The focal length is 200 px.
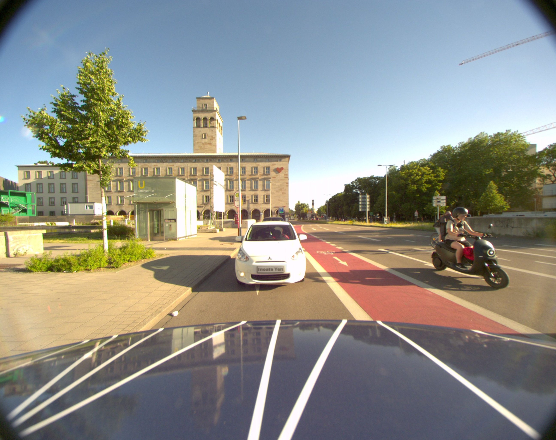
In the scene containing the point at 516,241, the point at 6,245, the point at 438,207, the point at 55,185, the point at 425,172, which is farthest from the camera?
the point at 55,185

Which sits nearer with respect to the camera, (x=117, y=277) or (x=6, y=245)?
(x=117, y=277)

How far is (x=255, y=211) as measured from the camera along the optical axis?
6108cm

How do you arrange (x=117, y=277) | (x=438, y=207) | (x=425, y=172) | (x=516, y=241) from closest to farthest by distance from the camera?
(x=117, y=277)
(x=516, y=241)
(x=438, y=207)
(x=425, y=172)

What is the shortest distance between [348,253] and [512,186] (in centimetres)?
7292

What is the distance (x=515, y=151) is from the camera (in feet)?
203

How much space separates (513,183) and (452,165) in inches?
597

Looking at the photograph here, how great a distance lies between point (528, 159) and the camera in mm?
54070

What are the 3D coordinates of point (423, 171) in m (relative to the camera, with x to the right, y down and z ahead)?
(39.01, -13.60, 52.79)

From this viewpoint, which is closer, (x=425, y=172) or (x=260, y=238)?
(x=260, y=238)

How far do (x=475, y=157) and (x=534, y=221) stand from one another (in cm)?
6462

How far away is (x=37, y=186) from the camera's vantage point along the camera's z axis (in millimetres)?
59954

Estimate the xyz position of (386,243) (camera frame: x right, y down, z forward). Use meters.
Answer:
(6.30, 1.22, 11.40)

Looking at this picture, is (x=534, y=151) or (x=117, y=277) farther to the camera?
(x=534, y=151)

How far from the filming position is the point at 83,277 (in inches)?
214

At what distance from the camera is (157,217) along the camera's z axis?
1431cm

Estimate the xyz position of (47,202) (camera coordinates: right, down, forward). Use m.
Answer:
(-71.46, -6.00, 60.15)

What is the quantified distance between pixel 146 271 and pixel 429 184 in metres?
61.9

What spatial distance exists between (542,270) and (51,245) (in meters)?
21.3

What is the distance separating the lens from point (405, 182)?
5304cm

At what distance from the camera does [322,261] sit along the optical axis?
7332 mm

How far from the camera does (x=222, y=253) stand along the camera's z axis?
359 inches

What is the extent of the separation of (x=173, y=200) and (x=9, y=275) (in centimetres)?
804
